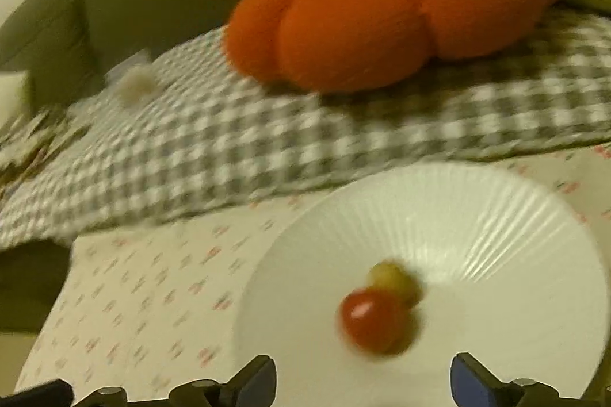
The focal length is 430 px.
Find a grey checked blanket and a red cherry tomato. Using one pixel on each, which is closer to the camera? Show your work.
Grey checked blanket: pixel (218, 141), depth ≈ 39.2 cm
Red cherry tomato: pixel (374, 318), depth ≈ 23.6 cm
Comparison: 23.6 < 39.2
Answer: red cherry tomato
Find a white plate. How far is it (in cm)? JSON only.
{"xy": [515, 281], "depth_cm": 23.8}
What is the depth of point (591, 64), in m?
0.31
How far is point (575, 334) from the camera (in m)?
0.19
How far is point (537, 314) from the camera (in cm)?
21.7
